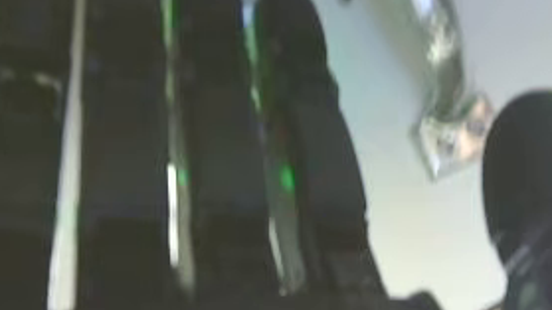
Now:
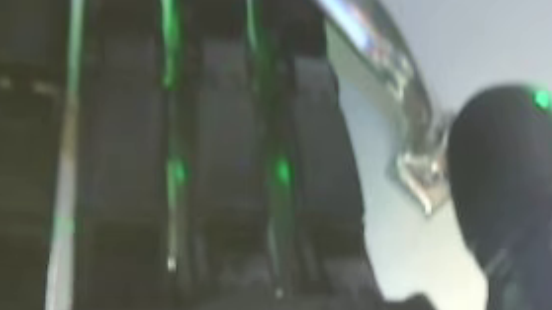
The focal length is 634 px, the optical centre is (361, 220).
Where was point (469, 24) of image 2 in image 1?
out of view
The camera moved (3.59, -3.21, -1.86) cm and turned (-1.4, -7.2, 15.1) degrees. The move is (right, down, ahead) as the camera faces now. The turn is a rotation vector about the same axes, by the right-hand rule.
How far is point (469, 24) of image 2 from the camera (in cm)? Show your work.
Match in image 1: out of view, so can't triangulate
Depth ≈ 24.2 cm
